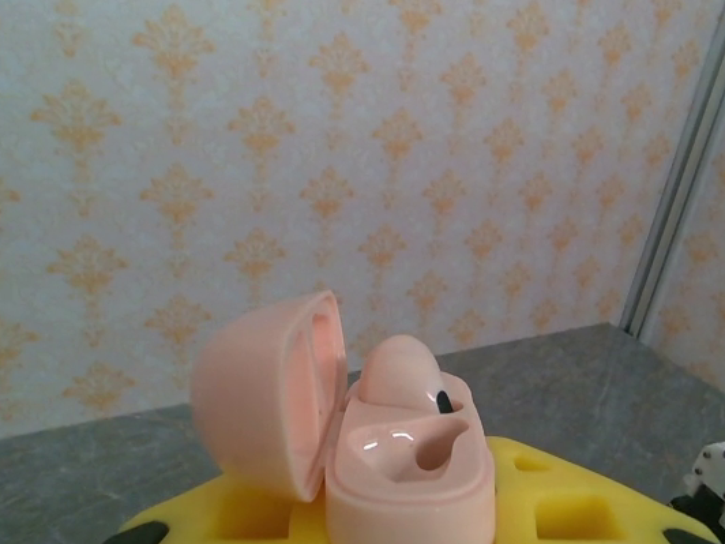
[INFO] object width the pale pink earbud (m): 0.012
